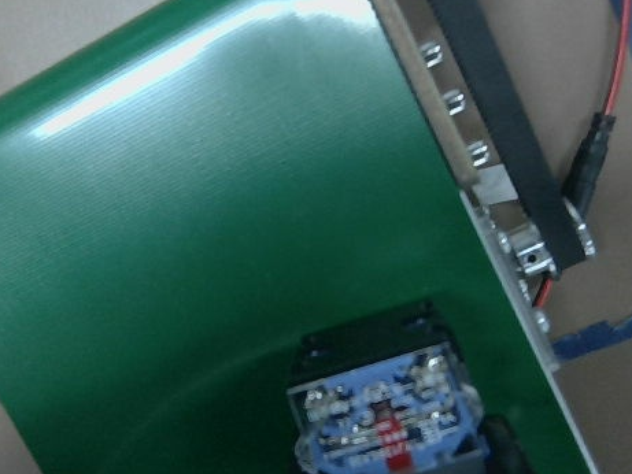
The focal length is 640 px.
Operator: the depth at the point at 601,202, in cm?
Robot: Looks like 22.2 cm.
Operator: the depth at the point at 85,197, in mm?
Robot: Depth: 178 mm.
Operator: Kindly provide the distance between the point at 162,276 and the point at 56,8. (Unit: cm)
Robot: Straight line: 13.1 cm.
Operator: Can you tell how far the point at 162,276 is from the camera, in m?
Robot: The camera is 0.178 m from the point at 162,276.
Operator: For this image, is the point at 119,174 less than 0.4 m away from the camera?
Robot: yes
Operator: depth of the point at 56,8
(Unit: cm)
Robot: Its depth is about 24.5 cm.
